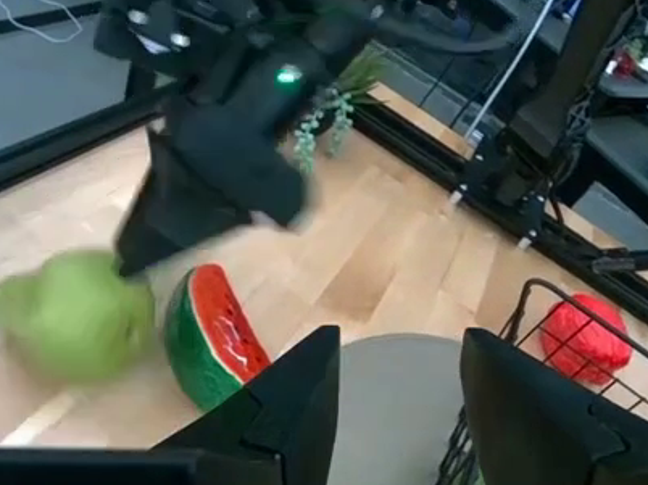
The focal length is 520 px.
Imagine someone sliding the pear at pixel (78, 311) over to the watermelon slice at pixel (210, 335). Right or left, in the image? right
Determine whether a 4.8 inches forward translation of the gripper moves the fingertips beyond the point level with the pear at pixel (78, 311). no
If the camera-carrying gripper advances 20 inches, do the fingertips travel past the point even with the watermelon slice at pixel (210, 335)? yes
